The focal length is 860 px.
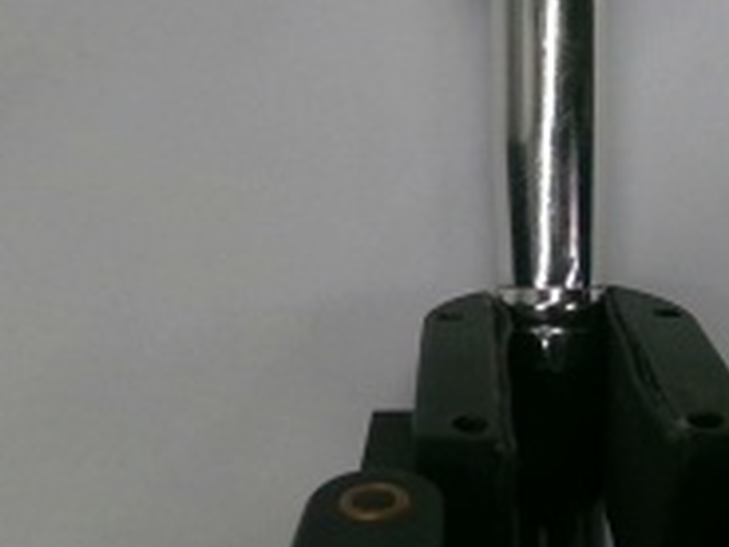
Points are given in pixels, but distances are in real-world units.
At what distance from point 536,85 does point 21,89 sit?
0.069m

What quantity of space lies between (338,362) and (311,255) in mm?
14

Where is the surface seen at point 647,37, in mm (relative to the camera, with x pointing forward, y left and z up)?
(108, -36, 30)

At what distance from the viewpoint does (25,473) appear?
117mm

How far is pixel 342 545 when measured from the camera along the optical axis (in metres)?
0.063

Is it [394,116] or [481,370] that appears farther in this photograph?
[394,116]

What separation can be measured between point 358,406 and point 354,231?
0.022m

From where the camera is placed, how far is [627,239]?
0.107 meters

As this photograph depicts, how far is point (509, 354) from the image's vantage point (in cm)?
8.9

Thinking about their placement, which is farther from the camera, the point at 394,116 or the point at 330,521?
the point at 394,116

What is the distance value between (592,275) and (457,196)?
26 millimetres

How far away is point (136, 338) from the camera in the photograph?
11.6 cm

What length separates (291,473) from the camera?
112 mm

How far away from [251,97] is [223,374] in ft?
0.118

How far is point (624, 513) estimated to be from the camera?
3.14 inches

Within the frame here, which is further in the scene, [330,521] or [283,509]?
[283,509]

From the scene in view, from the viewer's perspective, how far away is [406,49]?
0.368 feet

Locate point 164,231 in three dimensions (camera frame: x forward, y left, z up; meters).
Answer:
(0.116, 0.025, 0.005)

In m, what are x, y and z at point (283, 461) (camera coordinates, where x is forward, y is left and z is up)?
(0.112, 0.010, -0.024)

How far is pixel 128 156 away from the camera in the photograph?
0.384 feet

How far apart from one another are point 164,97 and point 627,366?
0.231 feet
